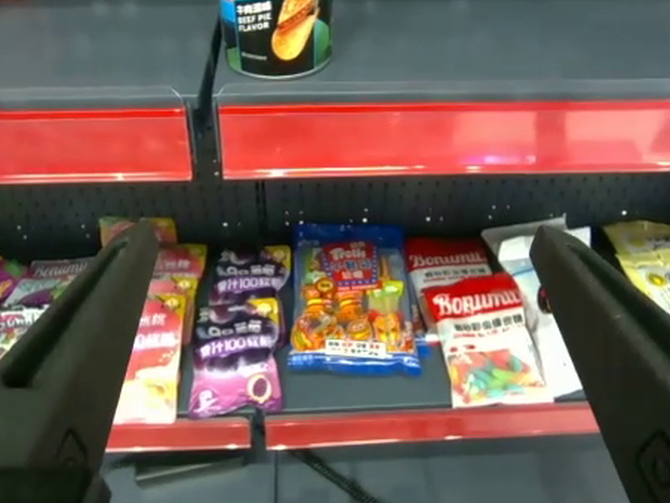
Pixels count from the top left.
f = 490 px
<question>Could you estimate how far the flat snack packets at (347, 297) is from the camera?</question>
<answer>626 mm</answer>
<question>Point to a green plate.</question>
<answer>not found</answer>
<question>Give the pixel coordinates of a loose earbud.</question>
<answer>not found</answer>
